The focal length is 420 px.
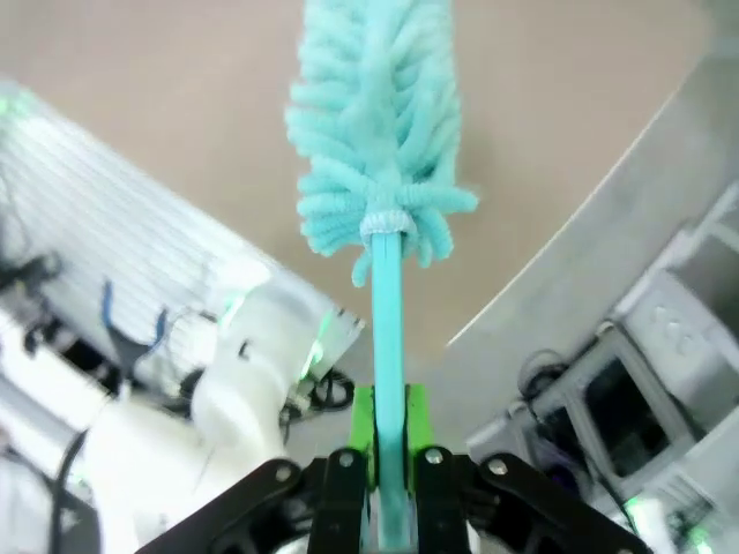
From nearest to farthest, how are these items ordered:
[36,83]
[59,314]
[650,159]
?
1. [36,83]
2. [59,314]
3. [650,159]

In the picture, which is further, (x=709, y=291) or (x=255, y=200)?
(x=709, y=291)

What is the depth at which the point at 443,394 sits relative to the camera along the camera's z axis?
165.7 cm

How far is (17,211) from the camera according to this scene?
0.630 metres

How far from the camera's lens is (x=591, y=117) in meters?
0.374

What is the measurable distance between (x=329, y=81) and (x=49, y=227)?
2.604 ft

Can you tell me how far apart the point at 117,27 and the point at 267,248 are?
0.338 meters

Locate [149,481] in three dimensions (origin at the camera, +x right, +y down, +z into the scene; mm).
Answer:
(-208, 189, 333)

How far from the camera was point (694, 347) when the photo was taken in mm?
1056

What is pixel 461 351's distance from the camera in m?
1.556

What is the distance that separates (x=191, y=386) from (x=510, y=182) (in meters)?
0.676

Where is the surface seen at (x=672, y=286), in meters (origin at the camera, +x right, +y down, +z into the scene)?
(1.104, 0.005, 1.217)

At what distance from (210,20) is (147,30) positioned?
8.3 centimetres

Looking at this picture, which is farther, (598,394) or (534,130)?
(598,394)

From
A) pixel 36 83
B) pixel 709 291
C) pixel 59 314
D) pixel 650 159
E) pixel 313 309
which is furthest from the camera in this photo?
pixel 709 291

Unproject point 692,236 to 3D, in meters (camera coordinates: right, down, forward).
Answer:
(1.218, -0.185, 1.210)

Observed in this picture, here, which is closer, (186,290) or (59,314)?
(186,290)

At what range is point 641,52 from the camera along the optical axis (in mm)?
333

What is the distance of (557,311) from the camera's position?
4.740ft

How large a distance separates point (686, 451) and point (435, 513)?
3.922ft

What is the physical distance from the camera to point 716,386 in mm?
1055

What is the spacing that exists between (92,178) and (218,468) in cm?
54.0

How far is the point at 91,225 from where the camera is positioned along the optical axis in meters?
0.634
